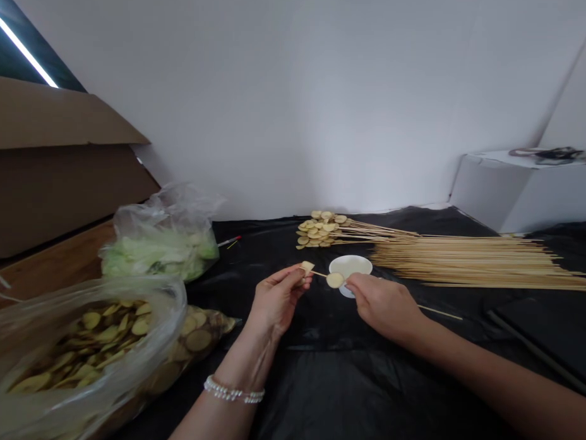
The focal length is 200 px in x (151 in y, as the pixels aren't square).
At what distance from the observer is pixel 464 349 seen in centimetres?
18.4

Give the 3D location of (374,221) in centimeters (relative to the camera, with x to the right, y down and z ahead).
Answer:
(26.1, 0.5, 59.7)

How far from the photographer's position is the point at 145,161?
633mm

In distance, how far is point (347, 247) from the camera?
500mm

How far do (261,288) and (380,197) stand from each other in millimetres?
572

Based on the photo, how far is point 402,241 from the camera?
457mm

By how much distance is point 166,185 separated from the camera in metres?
0.45

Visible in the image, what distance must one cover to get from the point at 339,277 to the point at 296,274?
0.218 ft

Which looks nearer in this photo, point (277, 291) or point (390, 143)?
point (277, 291)

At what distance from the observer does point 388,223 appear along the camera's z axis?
1.843 ft

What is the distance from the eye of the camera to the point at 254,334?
0.24m

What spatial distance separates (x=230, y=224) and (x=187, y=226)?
30.4 centimetres

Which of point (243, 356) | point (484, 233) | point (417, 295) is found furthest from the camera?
point (484, 233)

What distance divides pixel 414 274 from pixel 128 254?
544 mm

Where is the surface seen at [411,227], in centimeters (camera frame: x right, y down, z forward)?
(33.6, 2.8, 51.4)

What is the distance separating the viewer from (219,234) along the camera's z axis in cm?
70.3

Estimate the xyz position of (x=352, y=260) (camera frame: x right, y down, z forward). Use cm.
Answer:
(11.0, 10.0, 35.2)

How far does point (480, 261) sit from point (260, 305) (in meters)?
0.43

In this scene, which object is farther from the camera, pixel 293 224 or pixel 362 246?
pixel 293 224

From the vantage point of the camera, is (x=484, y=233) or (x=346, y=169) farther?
(x=346, y=169)

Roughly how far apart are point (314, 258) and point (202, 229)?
0.28 metres

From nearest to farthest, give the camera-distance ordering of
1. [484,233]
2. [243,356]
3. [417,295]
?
[243,356]
[417,295]
[484,233]

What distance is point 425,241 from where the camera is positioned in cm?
43.8
